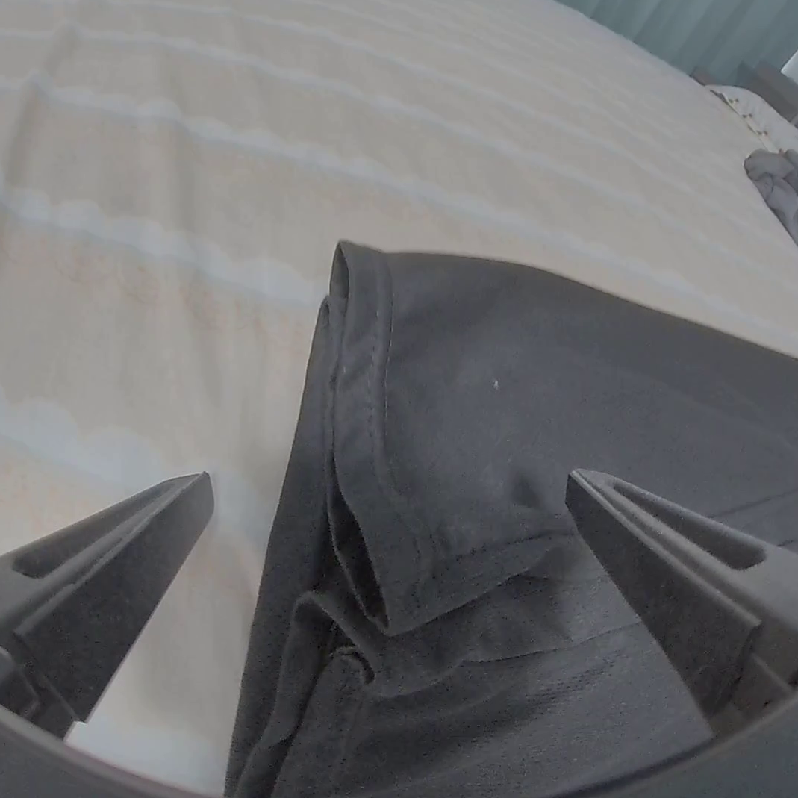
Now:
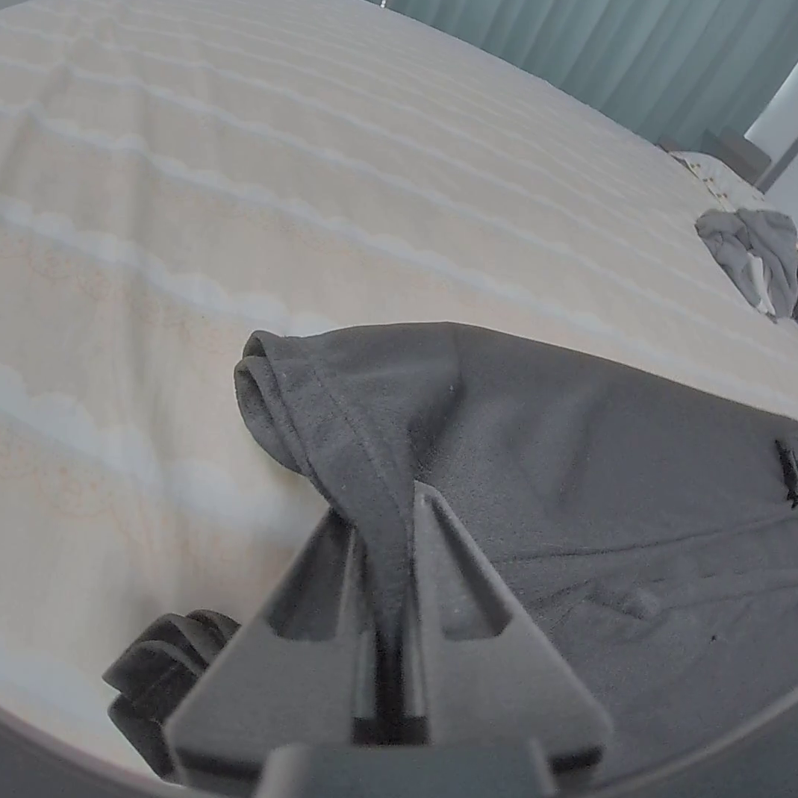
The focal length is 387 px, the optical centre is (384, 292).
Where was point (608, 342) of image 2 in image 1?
[691, 304]
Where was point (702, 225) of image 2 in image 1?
[752, 166]
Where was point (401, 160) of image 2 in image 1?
[461, 105]
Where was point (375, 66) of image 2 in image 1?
[408, 2]
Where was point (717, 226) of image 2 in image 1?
[767, 168]
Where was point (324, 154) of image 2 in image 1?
[379, 102]
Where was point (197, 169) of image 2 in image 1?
[240, 129]
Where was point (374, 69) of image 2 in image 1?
[408, 4]
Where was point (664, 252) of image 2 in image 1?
[724, 199]
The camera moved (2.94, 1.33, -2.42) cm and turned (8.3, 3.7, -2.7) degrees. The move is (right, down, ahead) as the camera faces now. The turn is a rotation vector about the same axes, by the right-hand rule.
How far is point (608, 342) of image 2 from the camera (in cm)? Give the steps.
Same point in image 1: (691, 304)
Lens distortion: too large to triangulate
Depth by eye: about 24.1 cm
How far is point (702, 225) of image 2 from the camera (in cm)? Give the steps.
Same point in image 1: (752, 166)
Lens distortion: too large to triangulate
Depth by eye: about 56.0 cm
